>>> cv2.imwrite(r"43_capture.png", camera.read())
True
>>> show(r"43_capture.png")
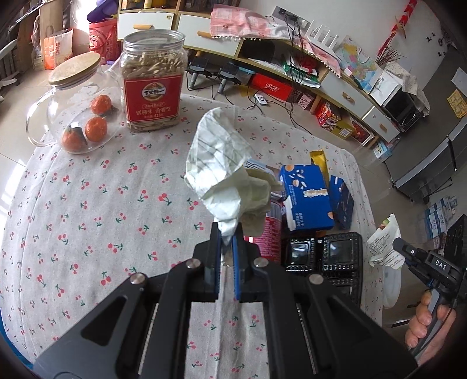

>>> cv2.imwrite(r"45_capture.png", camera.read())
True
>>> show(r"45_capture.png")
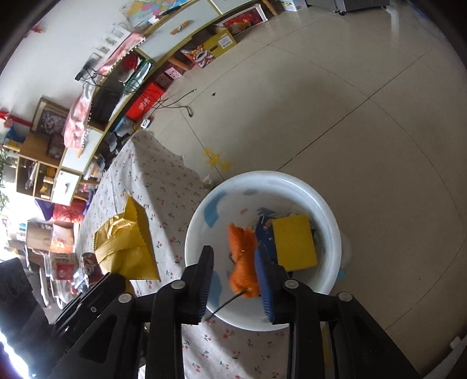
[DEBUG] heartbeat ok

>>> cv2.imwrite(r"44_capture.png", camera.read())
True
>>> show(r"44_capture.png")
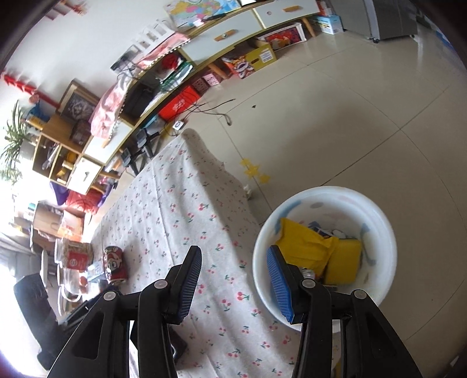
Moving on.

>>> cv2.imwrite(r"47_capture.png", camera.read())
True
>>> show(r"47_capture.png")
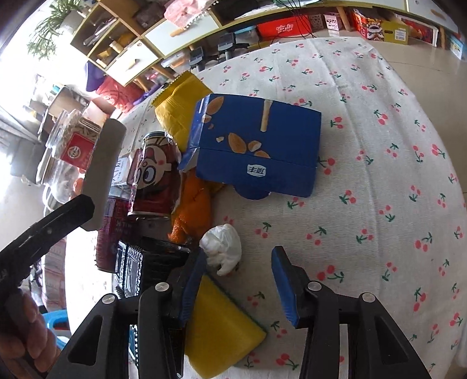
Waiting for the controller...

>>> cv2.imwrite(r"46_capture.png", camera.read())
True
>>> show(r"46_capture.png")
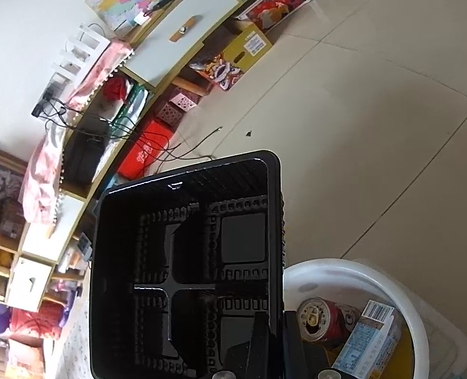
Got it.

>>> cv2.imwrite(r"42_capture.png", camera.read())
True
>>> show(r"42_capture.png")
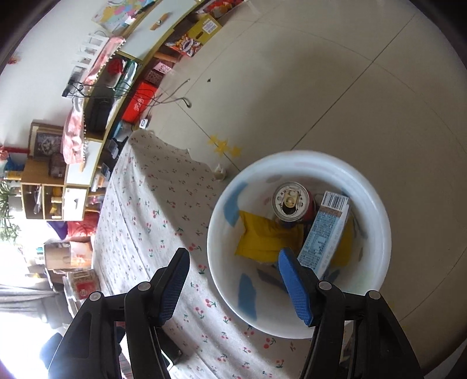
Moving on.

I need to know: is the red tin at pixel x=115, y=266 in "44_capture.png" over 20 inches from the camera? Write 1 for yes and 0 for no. 0
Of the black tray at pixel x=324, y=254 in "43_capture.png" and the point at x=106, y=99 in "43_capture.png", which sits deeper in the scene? point at x=106, y=99 in "43_capture.png"
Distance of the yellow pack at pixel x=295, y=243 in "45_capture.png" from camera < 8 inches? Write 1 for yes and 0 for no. 0
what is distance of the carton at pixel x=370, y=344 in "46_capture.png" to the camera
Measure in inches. 8.7
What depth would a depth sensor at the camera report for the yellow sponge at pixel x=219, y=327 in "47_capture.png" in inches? 3.6
